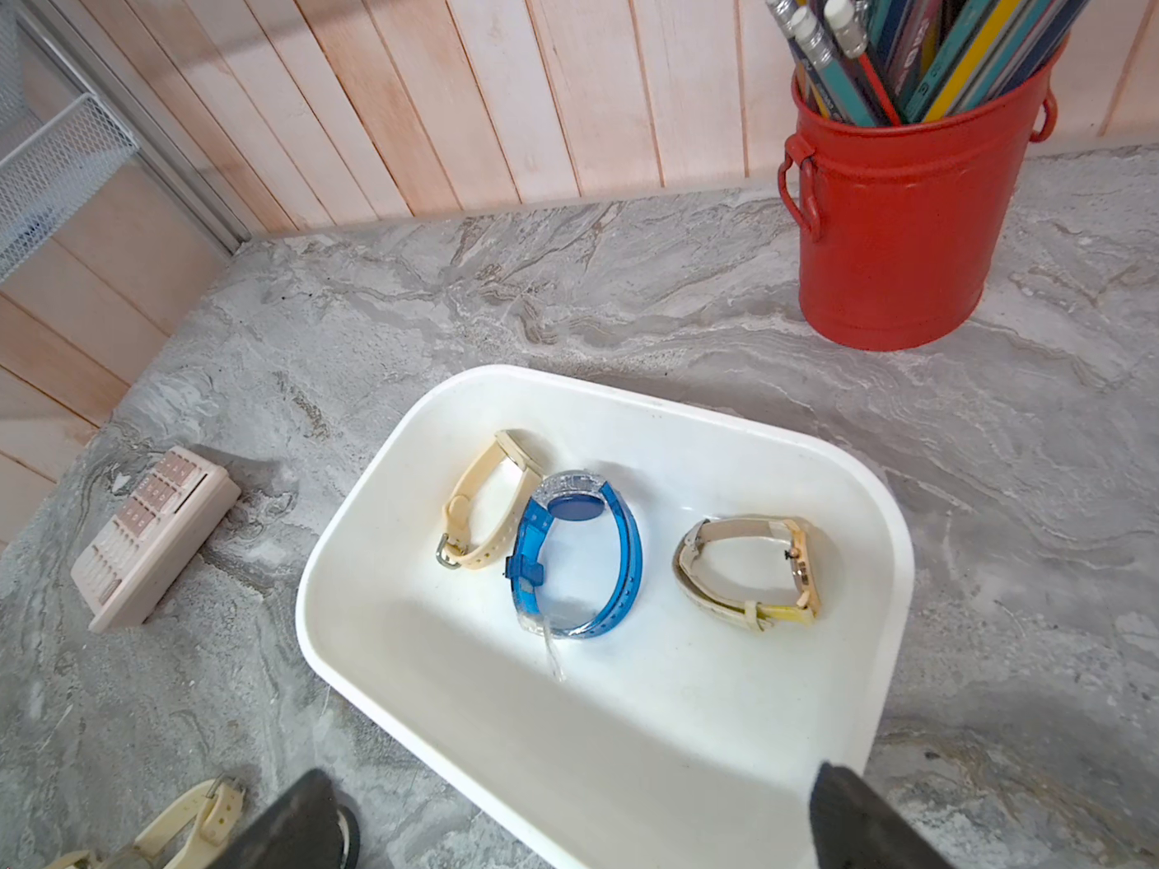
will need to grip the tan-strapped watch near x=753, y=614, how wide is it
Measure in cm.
around 5.9 cm
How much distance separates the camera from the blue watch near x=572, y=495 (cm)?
around 28.1 cm
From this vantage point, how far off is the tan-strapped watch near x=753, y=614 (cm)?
around 23.7 cm
